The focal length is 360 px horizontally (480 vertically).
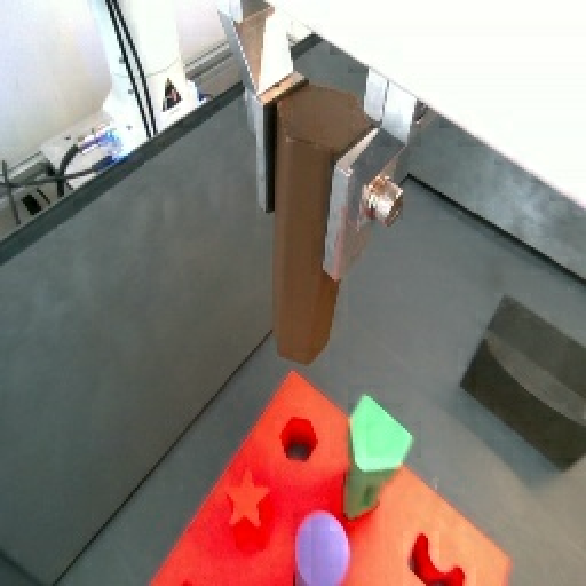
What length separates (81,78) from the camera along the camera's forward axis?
0.782 metres

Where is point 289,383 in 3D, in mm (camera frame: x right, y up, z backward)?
(4, -70, -381)

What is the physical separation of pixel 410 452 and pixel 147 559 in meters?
0.284

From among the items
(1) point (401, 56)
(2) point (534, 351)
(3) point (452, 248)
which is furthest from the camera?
(3) point (452, 248)

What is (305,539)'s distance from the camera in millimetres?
217

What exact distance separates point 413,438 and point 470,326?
15.1 centimetres

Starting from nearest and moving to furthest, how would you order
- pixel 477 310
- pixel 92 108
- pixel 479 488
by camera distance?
pixel 479 488
pixel 477 310
pixel 92 108

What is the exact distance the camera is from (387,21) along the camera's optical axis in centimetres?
7.6

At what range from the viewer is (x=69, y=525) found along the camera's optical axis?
342mm

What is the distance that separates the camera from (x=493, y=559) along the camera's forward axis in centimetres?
29.7

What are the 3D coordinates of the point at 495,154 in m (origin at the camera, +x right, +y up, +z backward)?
(0.325, 0.164, -0.551)

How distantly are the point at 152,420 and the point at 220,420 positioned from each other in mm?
76

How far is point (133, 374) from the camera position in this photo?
37.6 cm

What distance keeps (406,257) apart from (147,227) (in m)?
0.361

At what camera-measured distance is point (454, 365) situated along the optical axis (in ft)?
1.459

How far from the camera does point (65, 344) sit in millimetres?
342

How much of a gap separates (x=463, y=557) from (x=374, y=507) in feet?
0.253

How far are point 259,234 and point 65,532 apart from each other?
0.313 meters

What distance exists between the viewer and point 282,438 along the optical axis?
0.362m

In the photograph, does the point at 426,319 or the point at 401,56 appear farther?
the point at 426,319

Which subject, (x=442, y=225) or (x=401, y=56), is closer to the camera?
(x=401, y=56)

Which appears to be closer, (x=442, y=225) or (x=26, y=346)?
(x=26, y=346)

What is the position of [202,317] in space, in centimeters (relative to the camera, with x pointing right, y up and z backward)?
(-9.7, -1.9, -41.7)
